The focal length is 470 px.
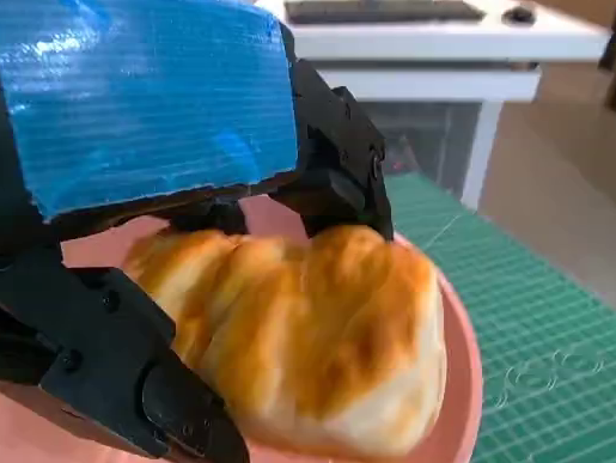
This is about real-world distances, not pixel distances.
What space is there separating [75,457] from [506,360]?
231mm

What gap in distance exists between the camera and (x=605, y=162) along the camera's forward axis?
229.5 cm

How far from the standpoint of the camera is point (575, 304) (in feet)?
1.035

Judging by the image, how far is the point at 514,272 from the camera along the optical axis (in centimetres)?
34.6

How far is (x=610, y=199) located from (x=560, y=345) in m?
2.050

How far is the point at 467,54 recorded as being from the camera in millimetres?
943

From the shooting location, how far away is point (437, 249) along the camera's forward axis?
14.69 inches

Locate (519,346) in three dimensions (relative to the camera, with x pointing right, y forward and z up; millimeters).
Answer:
(127, 280, -69)

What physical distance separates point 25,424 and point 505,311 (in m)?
0.277

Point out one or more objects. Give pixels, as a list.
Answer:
- golden roll (312, 339)

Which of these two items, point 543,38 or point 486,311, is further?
point 543,38

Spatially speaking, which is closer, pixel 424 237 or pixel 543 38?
pixel 424 237

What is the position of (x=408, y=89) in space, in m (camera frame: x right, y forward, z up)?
(0.205, 0.980, 0.290)

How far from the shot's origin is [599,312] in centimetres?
30.9

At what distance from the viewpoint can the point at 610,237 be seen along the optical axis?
1755 millimetres

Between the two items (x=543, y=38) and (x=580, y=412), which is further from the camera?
(x=543, y=38)

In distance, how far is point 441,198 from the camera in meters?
0.448

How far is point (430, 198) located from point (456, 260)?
0.340 feet
